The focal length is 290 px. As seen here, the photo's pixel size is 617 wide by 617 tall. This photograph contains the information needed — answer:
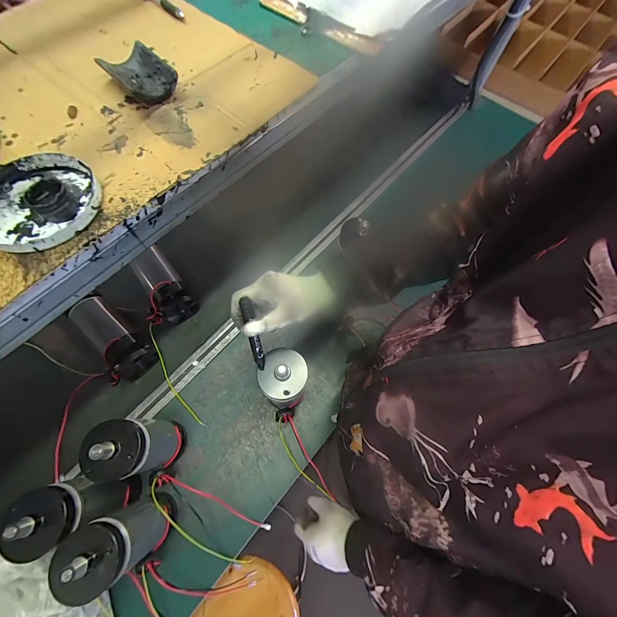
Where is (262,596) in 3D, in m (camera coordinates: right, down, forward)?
(-0.117, 0.734, 0.753)

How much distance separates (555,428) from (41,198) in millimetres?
461

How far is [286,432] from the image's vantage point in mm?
621

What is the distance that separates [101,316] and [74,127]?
1.261 ft

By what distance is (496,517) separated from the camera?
19.6 cm

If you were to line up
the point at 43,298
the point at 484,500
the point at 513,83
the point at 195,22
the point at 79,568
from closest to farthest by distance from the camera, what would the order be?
the point at 484,500 → the point at 43,298 → the point at 79,568 → the point at 195,22 → the point at 513,83

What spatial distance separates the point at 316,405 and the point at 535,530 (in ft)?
1.646

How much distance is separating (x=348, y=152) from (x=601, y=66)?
1.040m

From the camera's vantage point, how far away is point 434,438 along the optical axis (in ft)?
0.759

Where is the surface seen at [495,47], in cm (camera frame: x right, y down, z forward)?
(53.8, -75.0, 84.7)

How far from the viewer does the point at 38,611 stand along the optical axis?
0.411 m

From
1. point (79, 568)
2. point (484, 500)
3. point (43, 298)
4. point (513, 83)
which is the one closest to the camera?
point (484, 500)

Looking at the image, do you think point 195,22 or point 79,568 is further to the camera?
point 195,22

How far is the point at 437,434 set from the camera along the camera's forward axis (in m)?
0.230

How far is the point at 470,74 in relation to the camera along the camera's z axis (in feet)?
3.963

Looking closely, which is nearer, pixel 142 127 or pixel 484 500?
pixel 484 500

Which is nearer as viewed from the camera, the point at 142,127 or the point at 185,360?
the point at 142,127

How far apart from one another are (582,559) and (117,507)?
62.2cm

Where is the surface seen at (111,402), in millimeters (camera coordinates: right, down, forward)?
(-429, 206, 644)

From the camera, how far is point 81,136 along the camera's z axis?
0.381m

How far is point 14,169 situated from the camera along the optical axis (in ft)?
1.112

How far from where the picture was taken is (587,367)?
0.535ft

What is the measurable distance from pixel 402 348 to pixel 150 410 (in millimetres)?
578
